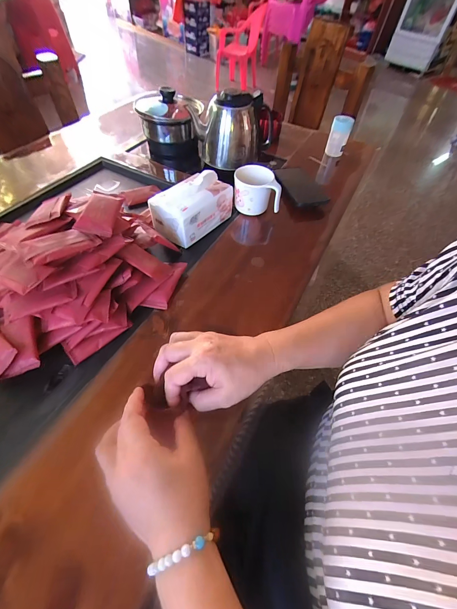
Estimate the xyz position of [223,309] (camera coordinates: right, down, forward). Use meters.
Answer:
(-0.008, 0.007, 0.427)

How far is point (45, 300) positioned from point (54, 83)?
3.245 feet

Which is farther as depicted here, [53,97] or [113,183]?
[53,97]

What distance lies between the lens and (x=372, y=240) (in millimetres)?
1687

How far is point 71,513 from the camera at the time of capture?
272mm

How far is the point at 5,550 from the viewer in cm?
25.3

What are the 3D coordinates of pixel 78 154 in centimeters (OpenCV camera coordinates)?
(-60.3, -60.3, 110.0)

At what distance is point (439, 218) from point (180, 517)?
229.1 cm

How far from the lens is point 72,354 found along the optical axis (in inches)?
14.48

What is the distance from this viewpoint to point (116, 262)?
39.0 centimetres

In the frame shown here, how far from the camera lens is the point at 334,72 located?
1.231 metres

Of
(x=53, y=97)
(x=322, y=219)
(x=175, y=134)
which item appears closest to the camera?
(x=322, y=219)

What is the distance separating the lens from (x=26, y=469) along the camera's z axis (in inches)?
11.43

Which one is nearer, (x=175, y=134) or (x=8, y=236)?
(x=8, y=236)

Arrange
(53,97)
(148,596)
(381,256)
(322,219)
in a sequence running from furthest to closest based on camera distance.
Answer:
(381,256)
(53,97)
(322,219)
(148,596)

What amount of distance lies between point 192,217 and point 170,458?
366 mm

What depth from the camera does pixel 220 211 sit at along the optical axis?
1.730ft

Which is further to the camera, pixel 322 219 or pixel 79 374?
pixel 322 219

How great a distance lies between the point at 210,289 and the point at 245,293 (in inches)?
2.21

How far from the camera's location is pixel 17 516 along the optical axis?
0.268 m

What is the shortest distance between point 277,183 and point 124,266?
1.051 ft

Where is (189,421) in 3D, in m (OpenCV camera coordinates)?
(-0.043, 0.128, 0.298)

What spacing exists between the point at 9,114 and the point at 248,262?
36.98 inches
